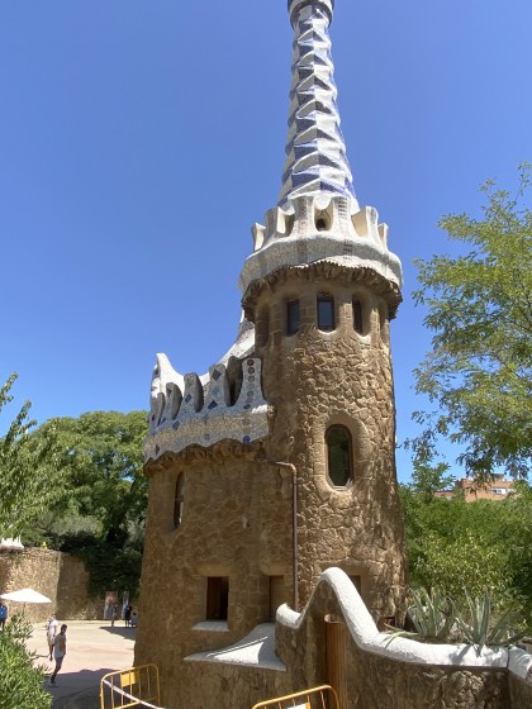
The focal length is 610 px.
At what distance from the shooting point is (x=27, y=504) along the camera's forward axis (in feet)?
29.9

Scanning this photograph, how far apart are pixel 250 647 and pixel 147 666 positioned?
8.53ft

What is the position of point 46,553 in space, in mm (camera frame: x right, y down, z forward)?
(-9560, 8697, 26519)

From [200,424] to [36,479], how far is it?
3.12 metres

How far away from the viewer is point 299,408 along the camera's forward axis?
1054 cm

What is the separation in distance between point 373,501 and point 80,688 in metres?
8.19

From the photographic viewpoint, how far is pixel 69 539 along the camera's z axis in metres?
28.6

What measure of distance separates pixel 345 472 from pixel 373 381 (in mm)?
1864

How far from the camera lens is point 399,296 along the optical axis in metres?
12.3

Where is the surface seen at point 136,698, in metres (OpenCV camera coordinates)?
(-2.21, 5.88, 10.35)

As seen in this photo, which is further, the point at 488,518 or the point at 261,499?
the point at 488,518

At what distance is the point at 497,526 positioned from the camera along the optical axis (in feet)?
43.8

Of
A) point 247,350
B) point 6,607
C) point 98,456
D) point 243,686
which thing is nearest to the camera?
point 243,686

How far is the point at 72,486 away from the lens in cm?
2973

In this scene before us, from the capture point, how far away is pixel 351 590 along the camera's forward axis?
7.51 metres

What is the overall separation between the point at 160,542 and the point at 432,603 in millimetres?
6290

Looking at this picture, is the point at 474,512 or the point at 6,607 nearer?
the point at 474,512

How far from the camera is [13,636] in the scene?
6541 mm

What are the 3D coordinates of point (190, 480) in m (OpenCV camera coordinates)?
(-1.40, 2.35, 11.29)

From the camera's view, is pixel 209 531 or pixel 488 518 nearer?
pixel 209 531

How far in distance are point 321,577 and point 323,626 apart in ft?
2.17

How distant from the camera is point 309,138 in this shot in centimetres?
1368

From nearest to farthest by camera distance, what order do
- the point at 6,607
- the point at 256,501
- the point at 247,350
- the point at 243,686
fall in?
1. the point at 243,686
2. the point at 256,501
3. the point at 247,350
4. the point at 6,607
